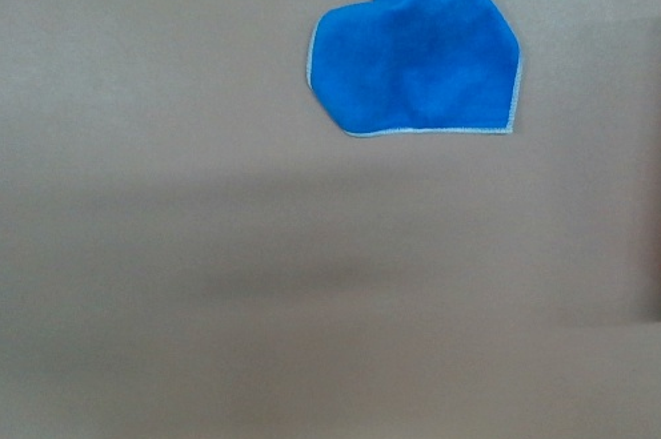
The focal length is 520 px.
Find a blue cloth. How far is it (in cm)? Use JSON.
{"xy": [424, 57], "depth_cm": 53.6}
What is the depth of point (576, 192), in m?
0.571
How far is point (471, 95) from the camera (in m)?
0.547
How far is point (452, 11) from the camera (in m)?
0.511
